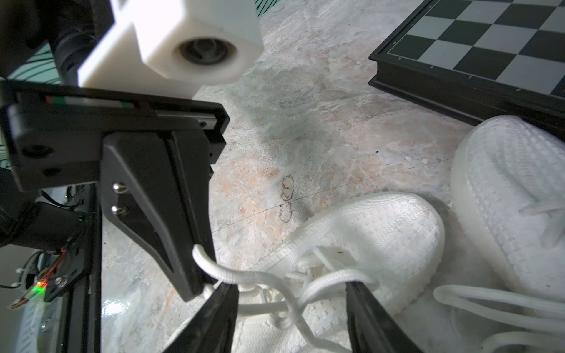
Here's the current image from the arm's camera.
**camera to point 373,78 distance pls
(Unit: cm)**
27.0

**camera to point 77,227 distance pls
(Unit: cm)**
33.4

**camera to point 424,314 distance pls
(Unit: cm)**
15.0

**camera to point 427,185 distance pls
(Unit: cm)**
19.6

**camera to point 171,157 distance pls
(Unit: cm)**
11.0

**camera to point 300,303 distance pls
(Unit: cm)**
10.3

